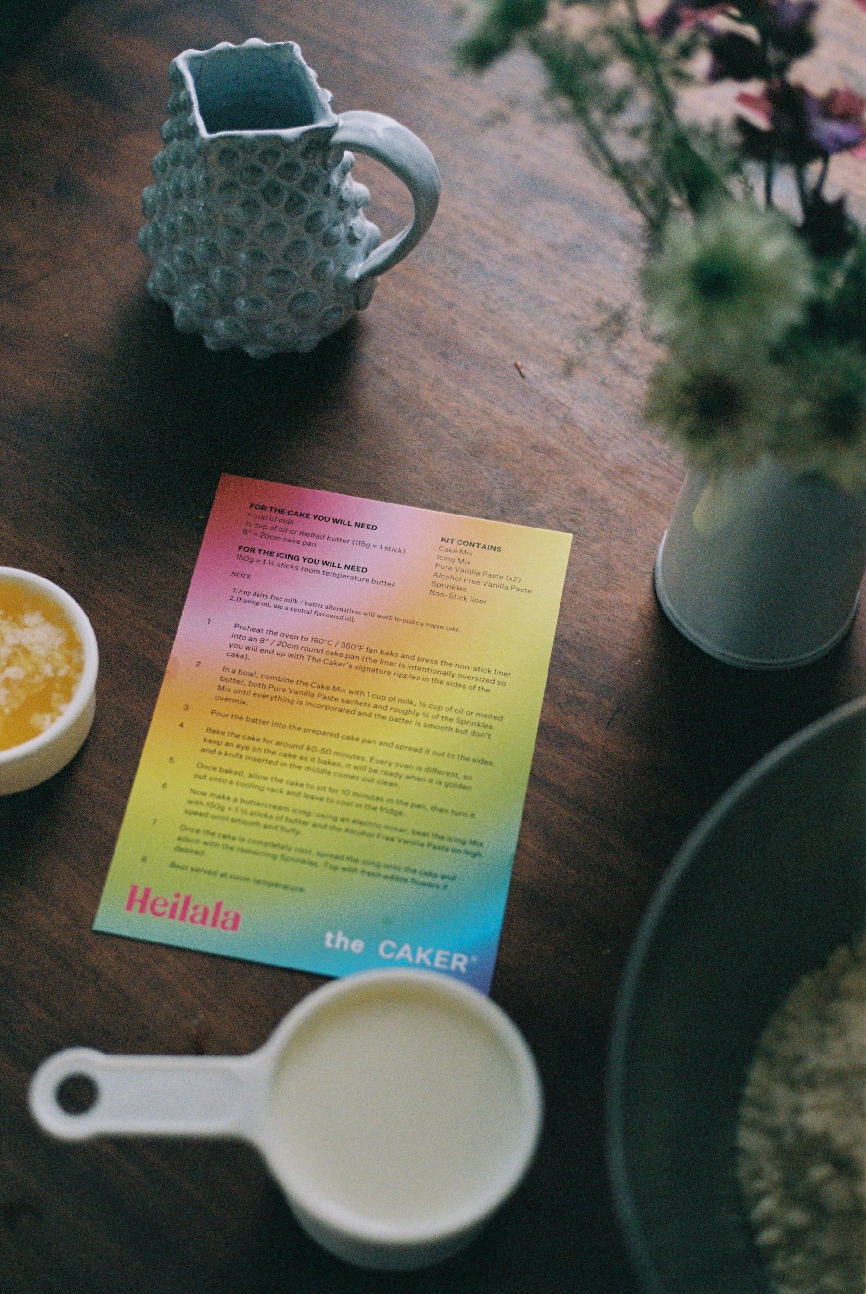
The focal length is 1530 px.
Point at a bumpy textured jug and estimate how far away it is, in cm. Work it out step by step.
Pixel: (271, 202)
Opposite edges: (261, 42), (281, 349)
Apparent size = √((281 - 261)² + (349 - 42)²) = 308 px
Actual size ≈ 12.4 cm
Depth = focal length × actual size / apparent size = 1530 × 12.4 / 308 = 61.6 cm
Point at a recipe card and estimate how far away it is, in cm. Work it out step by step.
Pixel: (339, 735)
Opposite edges: (254, 956), (428, 514)
Apparent size = √((428 - 254)² + (956 - 514)²) = 475 px
Actual size ≈ 19.0 cm
Depth = focal length × actual size / apparent size = 1530 × 19.0 / 475 = 61.2 cm
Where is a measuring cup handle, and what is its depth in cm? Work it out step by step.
Pixel: (148, 1096)
Opposite edges: (29, 1094), (254, 1096)
Apparent size = √((254 - 29)² + (1096 - 1094)²) = 225 px
Actual size ≈ 7.3 cm
Depth = focal length × actual size / apparent size = 1530 × 7.3 / 225 = 49.6 cm
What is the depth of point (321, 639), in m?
0.631
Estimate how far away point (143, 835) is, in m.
0.594
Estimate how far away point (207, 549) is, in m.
0.646
